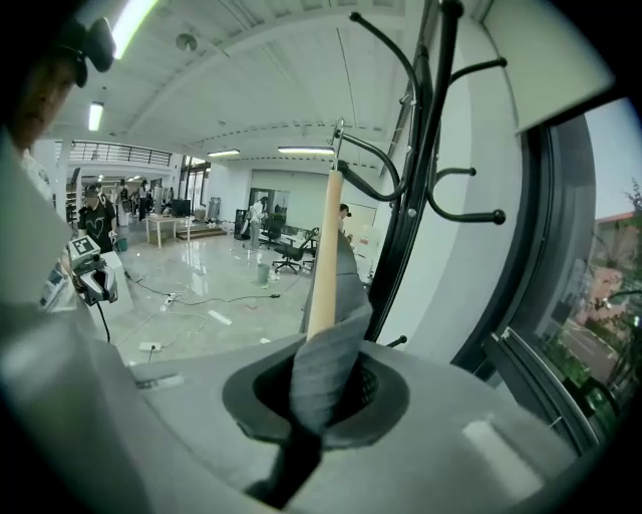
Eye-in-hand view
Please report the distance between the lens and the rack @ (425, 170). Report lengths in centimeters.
17.3

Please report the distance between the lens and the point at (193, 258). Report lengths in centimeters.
261.3

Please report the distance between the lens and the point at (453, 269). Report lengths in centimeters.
33.6

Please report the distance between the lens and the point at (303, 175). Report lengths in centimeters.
396.5

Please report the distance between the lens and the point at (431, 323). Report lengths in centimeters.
37.6

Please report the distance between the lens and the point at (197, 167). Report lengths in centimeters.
408.1

